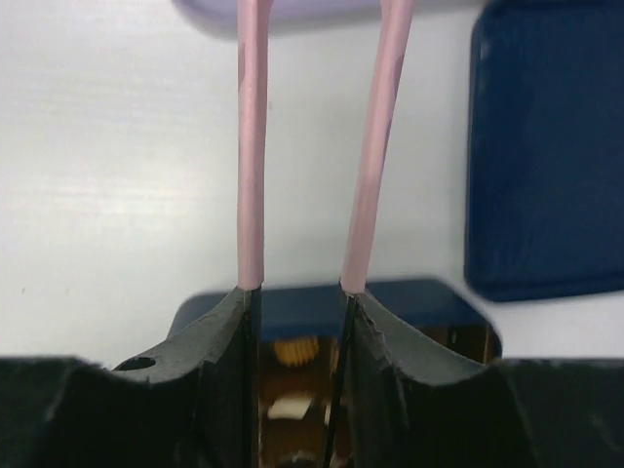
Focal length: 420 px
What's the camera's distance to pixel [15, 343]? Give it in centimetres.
25.2 cm

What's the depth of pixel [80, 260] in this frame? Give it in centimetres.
24.3 cm

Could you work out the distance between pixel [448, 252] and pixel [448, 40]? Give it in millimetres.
125 mm

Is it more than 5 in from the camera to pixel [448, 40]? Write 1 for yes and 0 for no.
1

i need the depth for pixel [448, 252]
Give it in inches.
10.7 in

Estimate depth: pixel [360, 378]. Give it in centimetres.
9.5 cm

